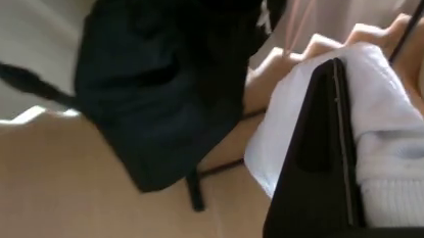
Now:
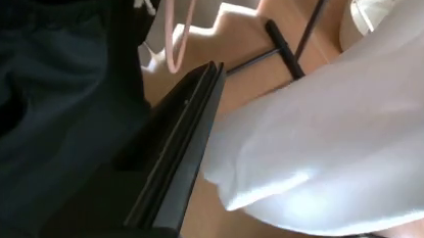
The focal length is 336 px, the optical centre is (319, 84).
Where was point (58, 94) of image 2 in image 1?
[201, 75]
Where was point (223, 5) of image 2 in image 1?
[315, 36]
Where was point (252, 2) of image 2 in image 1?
[341, 37]
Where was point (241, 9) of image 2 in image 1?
[330, 42]
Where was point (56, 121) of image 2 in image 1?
[193, 95]
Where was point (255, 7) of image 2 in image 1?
[343, 42]
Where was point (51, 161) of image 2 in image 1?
[183, 126]
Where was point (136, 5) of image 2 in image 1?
[258, 24]
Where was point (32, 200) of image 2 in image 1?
[165, 152]
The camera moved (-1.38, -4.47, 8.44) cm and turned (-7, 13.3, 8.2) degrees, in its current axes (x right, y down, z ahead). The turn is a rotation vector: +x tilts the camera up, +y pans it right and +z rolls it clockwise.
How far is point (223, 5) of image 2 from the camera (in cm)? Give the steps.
In image 1: (315, 36)
Lens distortion: small
Without the rotation = (315, 36) rotated by (7, -13.3, -8.2) degrees = (224, -2)
Shift in y = -2 - 5 = -7 px, too small to triangulate
Estimated depth ≈ 128.8 cm
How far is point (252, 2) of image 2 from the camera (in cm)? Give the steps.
In image 1: (341, 37)
Lens distortion: small
Without the rotation = (341, 37) rotated by (7, -13.3, -8.2) degrees = (252, -4)
Shift in y = -4 - 2 = -6 px, too small to triangulate
Estimated depth ≈ 127.4 cm
